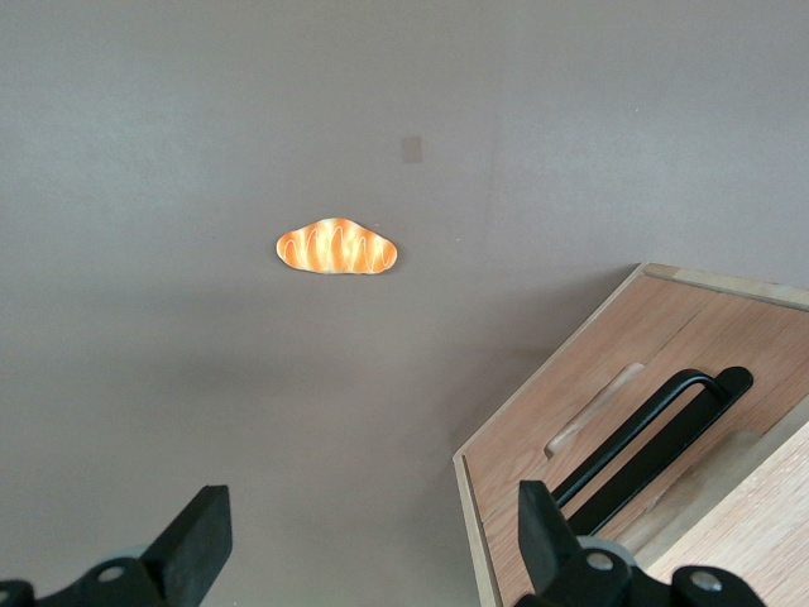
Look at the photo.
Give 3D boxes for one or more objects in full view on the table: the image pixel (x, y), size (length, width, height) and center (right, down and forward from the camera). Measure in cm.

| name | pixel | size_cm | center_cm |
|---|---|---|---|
| orange bread toy | [325, 245] | [13.6, 6.1, 1.5] | [-7.7, -6.7, 57.5] |

